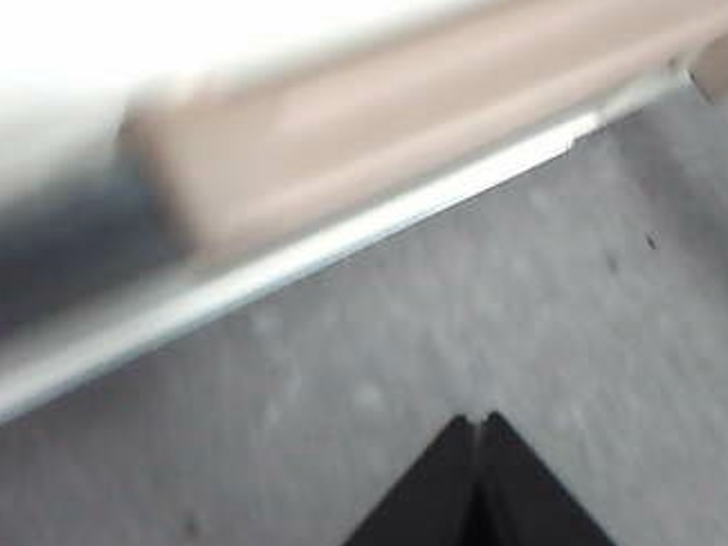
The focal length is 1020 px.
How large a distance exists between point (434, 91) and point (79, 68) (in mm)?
62

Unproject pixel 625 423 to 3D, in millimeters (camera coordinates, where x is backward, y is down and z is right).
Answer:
(-397, 59, 103)

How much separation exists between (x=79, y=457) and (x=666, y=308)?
235mm

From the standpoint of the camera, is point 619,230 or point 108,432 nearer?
point 108,432

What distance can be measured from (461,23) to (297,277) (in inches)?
7.74

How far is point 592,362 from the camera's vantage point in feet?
1.319

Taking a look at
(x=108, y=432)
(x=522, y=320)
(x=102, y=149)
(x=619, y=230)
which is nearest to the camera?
(x=102, y=149)

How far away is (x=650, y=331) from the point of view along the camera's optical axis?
41.6cm

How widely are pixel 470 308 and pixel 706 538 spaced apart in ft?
0.416

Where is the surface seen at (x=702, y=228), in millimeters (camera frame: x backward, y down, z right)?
(-444, -20, 151)

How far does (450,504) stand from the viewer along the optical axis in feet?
0.332

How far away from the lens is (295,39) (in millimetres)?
172

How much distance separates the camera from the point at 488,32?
19.2 cm

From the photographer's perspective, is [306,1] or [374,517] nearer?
[374,517]

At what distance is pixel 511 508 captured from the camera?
0.315 feet

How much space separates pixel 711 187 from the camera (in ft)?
1.488

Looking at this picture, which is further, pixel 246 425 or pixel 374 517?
pixel 246 425

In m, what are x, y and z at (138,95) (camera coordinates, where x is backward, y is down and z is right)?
(-0.165, -0.028, -0.035)

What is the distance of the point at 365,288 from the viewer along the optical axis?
0.384 m

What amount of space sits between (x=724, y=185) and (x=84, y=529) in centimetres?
30.4

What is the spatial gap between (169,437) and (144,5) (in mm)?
213

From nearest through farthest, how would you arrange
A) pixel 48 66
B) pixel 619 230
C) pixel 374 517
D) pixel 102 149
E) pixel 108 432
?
pixel 374 517, pixel 48 66, pixel 102 149, pixel 108 432, pixel 619 230

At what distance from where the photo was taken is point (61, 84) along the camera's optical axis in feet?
0.499
